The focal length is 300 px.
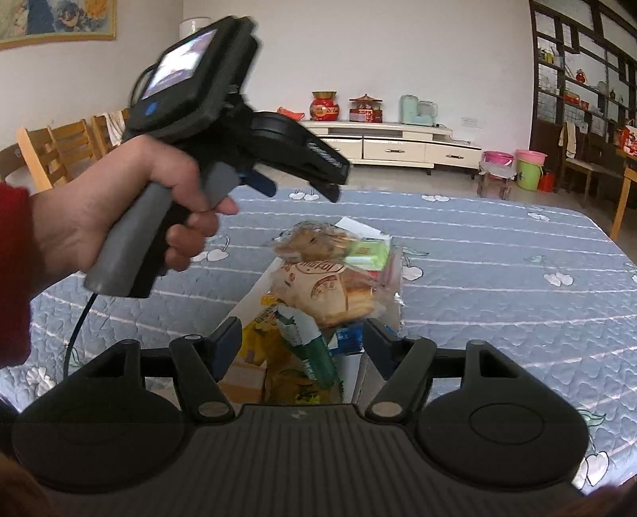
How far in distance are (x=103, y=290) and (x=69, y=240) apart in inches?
1.39

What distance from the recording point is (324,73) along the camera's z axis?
2.44 meters

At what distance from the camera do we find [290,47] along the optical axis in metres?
2.36

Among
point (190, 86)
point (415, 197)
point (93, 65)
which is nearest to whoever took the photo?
point (190, 86)

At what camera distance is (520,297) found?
323mm

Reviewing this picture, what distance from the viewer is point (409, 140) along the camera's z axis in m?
2.41

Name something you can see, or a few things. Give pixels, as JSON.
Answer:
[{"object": "green packet", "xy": [366, 253]}, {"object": "yellow packet", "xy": [263, 342]}, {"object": "green-and-white wrapper", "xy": [307, 342]}, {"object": "red sleeve", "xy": [14, 275]}, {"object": "white box", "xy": [255, 294]}, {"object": "bread bag", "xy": [323, 290]}]

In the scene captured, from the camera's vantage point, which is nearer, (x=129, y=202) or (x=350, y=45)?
(x=129, y=202)

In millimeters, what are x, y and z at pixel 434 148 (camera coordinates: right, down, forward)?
(1207, -946, 2387)

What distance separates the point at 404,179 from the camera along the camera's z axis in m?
2.40

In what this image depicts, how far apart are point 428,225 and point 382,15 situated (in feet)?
8.84

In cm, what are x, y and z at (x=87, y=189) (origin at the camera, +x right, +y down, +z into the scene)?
(-11.4, -3.4, 12.5)

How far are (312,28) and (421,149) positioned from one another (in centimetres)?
156.0

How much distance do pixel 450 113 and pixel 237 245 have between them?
2770 millimetres

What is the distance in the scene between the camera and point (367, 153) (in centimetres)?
253.5

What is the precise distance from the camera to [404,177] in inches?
96.53

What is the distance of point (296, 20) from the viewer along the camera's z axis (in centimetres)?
220.2

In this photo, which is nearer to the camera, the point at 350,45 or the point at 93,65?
the point at 93,65
